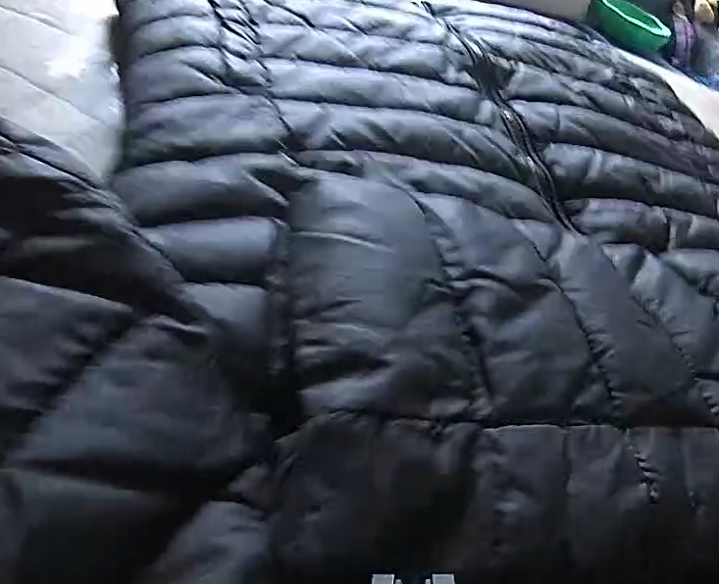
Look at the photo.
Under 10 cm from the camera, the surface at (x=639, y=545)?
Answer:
No.
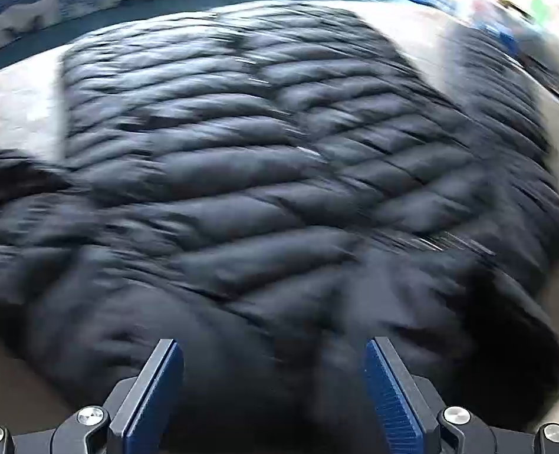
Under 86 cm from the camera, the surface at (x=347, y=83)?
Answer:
Yes.
